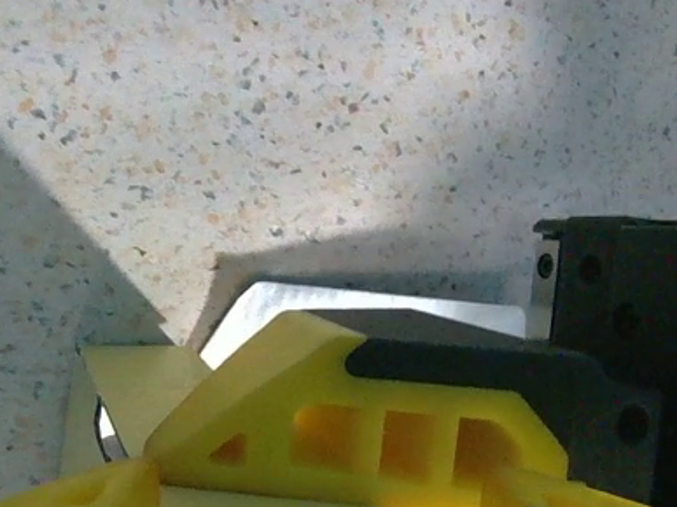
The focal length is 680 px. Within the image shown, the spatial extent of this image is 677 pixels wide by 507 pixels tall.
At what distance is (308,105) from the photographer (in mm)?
183

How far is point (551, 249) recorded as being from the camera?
15.5 centimetres

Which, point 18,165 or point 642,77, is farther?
point 642,77

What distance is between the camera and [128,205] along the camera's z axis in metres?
0.165

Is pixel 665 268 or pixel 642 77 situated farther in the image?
pixel 642 77

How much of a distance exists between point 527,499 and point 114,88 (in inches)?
4.91

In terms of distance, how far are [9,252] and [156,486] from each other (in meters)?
0.089

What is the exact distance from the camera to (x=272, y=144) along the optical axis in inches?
7.13

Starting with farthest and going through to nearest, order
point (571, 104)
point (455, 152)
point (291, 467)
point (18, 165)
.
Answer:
point (571, 104), point (455, 152), point (18, 165), point (291, 467)

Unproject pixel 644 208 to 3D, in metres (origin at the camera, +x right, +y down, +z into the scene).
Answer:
(0.125, -0.018, 0.281)

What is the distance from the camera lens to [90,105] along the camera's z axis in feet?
0.503

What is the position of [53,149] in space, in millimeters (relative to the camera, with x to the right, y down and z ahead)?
(-65, -24, 152)

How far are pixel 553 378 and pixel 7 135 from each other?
0.122m

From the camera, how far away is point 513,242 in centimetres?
24.5

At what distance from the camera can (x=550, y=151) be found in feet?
0.787

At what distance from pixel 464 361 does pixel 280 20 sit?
108 millimetres

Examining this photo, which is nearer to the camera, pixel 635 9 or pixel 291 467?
pixel 291 467

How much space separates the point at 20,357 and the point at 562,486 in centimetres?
13.2

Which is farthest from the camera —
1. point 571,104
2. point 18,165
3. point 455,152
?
point 571,104

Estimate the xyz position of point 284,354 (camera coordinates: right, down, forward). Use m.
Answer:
(-0.008, 0.016, 0.105)

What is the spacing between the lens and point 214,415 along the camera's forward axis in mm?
100

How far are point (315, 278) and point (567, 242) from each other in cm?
8.3

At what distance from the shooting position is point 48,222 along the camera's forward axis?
0.156m
